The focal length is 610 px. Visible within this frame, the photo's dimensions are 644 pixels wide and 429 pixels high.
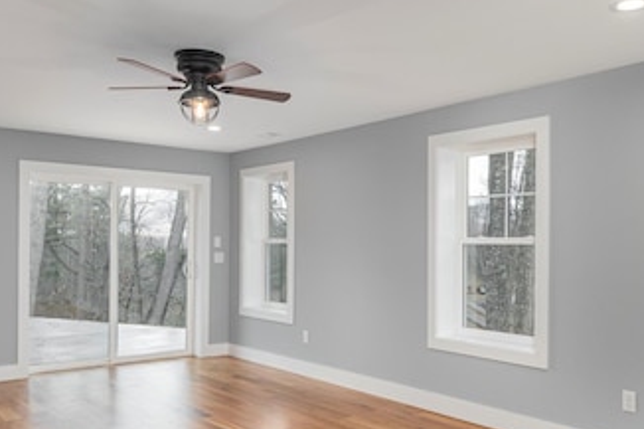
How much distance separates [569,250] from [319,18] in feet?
7.33

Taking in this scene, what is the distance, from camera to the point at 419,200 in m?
5.05

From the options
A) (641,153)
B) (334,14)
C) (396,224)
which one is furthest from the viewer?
(396,224)

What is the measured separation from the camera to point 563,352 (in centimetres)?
394

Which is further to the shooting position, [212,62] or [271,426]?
[271,426]

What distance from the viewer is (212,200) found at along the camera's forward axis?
7.35 meters

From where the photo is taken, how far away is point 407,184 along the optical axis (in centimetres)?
517

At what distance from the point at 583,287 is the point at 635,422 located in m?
0.86

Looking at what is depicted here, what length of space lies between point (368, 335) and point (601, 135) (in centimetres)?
270

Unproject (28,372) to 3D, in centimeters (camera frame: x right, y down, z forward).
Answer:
(-287, 157, 613)

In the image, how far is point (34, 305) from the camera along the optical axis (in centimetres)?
627

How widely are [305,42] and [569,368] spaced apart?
8.67ft

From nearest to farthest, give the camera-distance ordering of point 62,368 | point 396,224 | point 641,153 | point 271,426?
point 641,153, point 271,426, point 396,224, point 62,368

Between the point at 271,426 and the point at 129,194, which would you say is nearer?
the point at 271,426

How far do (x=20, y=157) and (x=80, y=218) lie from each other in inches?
32.8

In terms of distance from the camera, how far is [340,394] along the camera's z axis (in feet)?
17.8

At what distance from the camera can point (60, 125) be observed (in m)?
5.88

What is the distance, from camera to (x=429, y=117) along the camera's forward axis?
501 cm

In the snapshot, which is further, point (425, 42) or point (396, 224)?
point (396, 224)

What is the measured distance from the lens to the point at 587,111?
390cm

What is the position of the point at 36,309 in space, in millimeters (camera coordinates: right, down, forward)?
(-2854, 965, 6286)

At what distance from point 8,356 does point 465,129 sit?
4796mm

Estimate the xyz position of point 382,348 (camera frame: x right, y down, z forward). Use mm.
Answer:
(543, 1197, 5358)
